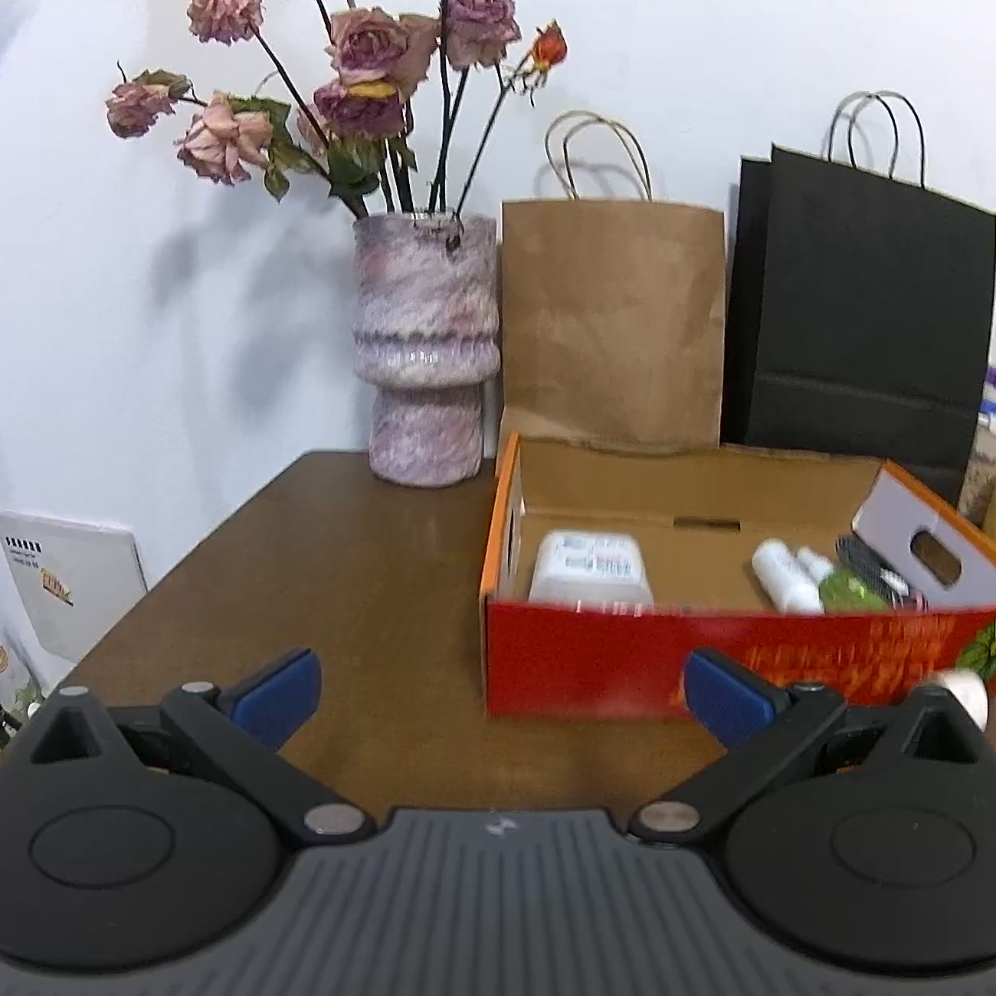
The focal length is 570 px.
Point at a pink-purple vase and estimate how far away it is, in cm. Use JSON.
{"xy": [428, 302], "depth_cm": 43.8}
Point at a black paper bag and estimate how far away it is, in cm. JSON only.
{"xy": [858, 326], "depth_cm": 40.9}
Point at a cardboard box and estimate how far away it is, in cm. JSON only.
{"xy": [696, 513], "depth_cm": 45.7}
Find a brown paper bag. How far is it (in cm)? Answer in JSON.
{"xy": [611, 288], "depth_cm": 47.6}
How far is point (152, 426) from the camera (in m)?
0.661
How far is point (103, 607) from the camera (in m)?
0.804
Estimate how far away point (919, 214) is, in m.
0.357
